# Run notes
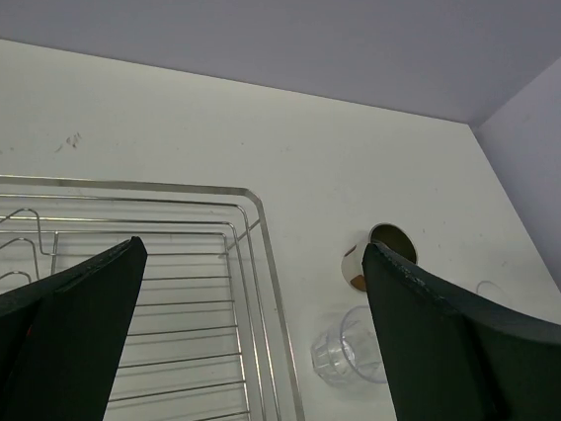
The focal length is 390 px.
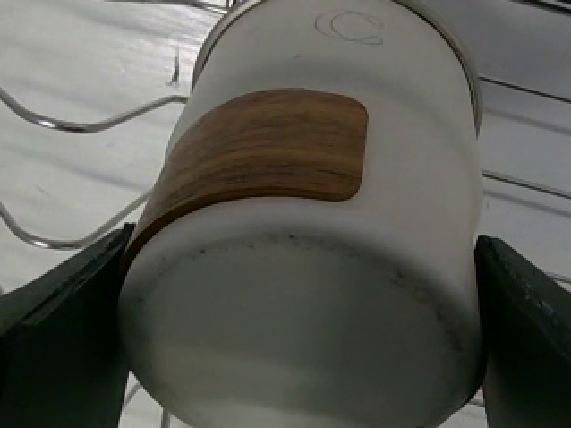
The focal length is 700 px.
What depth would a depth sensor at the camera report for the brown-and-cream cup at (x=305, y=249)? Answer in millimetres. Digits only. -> 104
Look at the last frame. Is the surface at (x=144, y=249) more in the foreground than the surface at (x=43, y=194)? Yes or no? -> yes
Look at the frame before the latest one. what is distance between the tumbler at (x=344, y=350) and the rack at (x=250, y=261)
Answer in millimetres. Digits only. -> 163
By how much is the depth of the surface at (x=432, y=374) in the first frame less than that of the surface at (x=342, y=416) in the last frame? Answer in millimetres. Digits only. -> 32
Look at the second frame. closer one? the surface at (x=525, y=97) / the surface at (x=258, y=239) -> surface at (x=258, y=239)
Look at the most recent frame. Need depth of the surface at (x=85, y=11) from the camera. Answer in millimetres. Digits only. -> 236
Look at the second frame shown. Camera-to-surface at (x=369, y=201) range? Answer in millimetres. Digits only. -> 108
